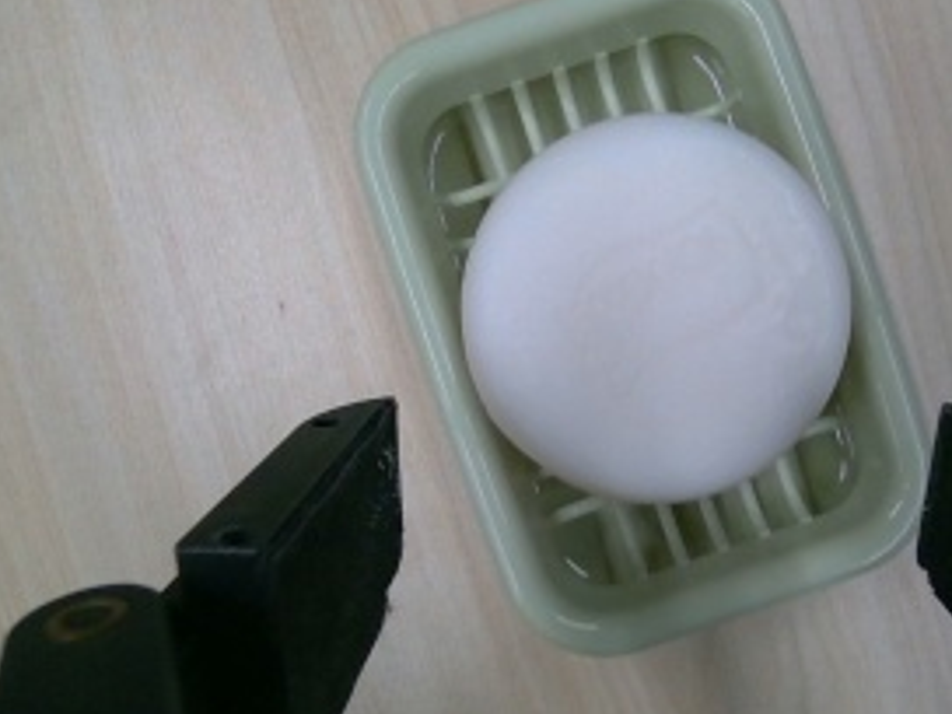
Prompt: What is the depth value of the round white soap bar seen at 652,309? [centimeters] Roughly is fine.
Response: About 12 cm.

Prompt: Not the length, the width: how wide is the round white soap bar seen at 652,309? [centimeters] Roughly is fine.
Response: About 6 cm.

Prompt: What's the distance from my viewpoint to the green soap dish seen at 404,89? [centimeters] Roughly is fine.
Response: About 14 cm.

